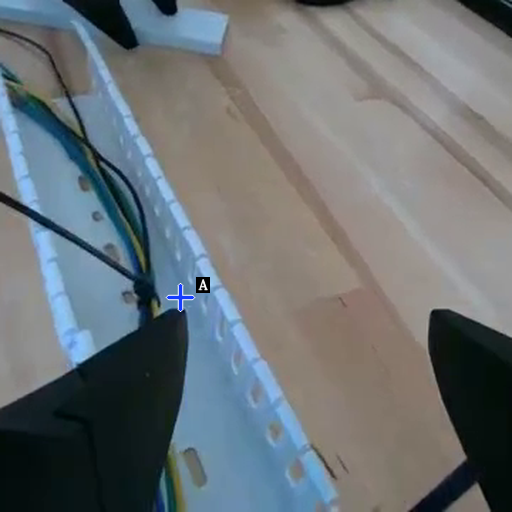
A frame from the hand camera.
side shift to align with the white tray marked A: left: 5.3 centimetres
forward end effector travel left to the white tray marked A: 8.3 centimetres
